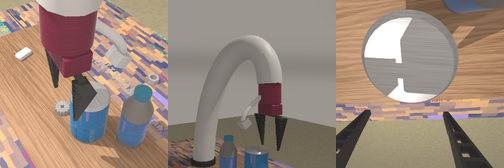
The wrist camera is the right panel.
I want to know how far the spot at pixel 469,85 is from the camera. about 21.1 centimetres
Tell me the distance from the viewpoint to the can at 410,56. about 7.0 centimetres
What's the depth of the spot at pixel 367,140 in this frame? about 204.3 centimetres
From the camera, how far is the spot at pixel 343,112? about 27.1 centimetres
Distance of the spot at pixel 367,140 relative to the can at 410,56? about 253.4 centimetres
